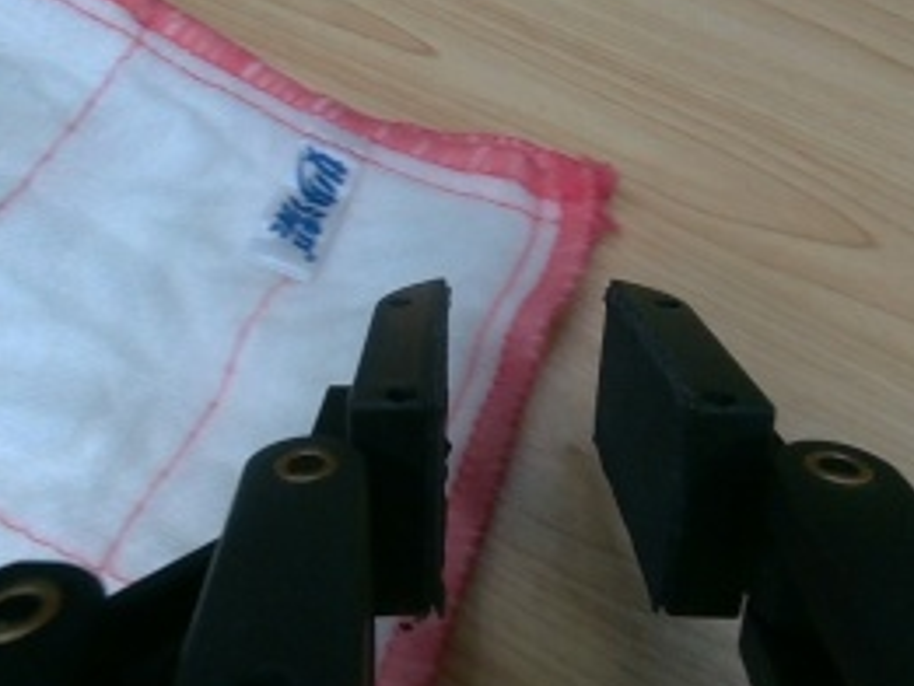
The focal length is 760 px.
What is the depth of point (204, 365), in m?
0.130
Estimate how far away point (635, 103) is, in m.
0.162
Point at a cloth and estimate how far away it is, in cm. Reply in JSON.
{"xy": [1, 397], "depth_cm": 12.3}
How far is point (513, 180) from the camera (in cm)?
15.0
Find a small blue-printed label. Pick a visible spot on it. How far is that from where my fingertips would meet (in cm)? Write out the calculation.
Where the fingertips would meet: at (510, 358), depth ≈ 11.2 cm
Small blue-printed label: at (309, 201), depth ≈ 14.3 cm
Ahead = object depth - fingertip depth = 14.3 - 11.2 = 3.1 cm
Right of the fingertips ≈ -3.5 cm
Down from the fingertips ≈ -2.8 cm
Total distance = sqrt(ahead^2 + right^2 + down^2) = sqrt(3.1^2 + (-3.5)^2 + (-2.8)^2) = 5.4 cm
